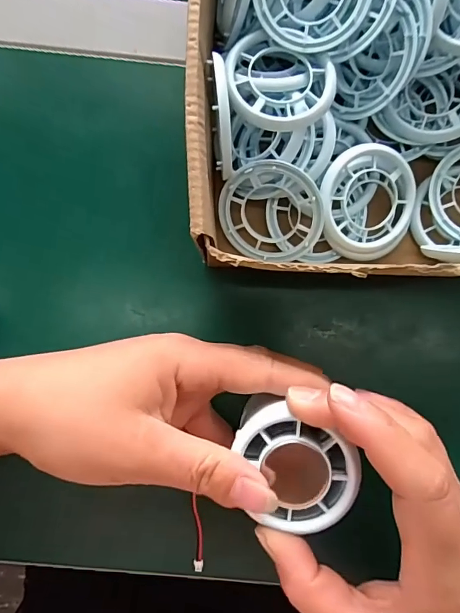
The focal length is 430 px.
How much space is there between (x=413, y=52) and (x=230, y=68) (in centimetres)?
8.9

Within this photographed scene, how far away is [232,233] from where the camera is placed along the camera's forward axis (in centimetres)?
24.6

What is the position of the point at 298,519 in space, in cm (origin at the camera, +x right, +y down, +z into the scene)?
(3.1, 9.6, 19.2)

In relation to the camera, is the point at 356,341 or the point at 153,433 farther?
the point at 356,341

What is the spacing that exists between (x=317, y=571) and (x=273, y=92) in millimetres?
227

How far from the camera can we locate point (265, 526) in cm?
19.2

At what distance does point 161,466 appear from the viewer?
173mm

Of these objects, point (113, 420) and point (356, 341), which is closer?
point (113, 420)

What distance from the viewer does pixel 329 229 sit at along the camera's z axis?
0.23m

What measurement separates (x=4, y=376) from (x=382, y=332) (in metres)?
0.20

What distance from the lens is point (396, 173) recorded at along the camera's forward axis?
9.24 inches

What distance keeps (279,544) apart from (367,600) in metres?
0.04

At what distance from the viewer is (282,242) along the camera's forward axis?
0.807ft

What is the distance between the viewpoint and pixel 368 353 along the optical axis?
0.26 meters

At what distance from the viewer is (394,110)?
240mm

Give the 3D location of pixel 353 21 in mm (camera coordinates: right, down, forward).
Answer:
(61, -140, 210)

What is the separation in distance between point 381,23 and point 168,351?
0.19 meters

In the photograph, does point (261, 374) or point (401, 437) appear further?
point (261, 374)

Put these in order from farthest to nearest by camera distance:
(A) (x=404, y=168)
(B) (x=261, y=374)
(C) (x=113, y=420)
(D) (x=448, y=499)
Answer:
(A) (x=404, y=168) → (B) (x=261, y=374) → (C) (x=113, y=420) → (D) (x=448, y=499)

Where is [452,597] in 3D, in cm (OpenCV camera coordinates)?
(7.9, 10.3, 15.2)

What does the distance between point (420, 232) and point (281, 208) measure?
0.270 feet

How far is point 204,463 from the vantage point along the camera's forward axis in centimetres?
17.8

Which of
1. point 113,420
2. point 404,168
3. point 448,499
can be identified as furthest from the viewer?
point 404,168
